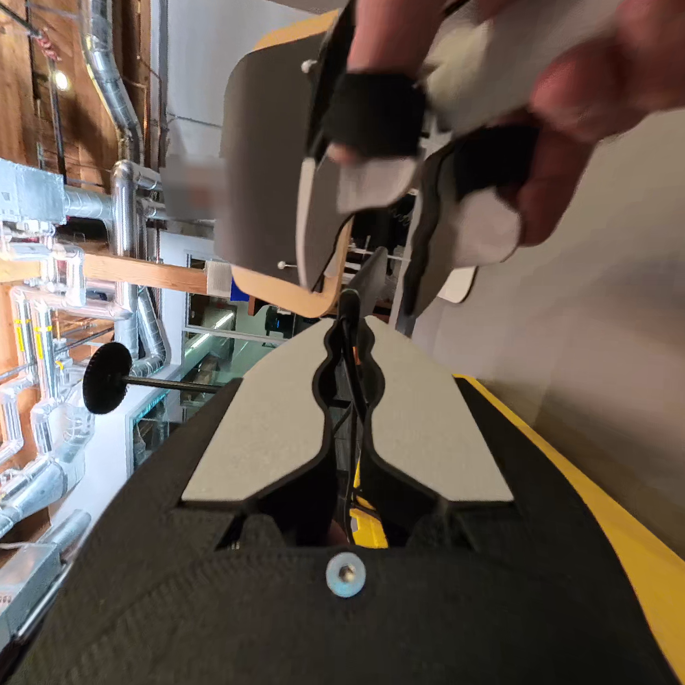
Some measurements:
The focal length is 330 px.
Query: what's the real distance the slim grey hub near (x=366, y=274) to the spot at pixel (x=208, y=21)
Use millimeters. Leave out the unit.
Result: 5418
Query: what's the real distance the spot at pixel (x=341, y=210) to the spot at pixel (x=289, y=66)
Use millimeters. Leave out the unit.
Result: 396
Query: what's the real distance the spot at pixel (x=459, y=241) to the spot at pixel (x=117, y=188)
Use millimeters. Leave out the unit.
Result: 3468
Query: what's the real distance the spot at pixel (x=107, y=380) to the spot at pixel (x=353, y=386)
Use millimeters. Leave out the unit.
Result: 2118
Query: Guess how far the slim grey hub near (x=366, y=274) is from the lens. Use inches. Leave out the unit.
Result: 5.7
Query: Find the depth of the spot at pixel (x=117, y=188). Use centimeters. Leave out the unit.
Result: 278.4
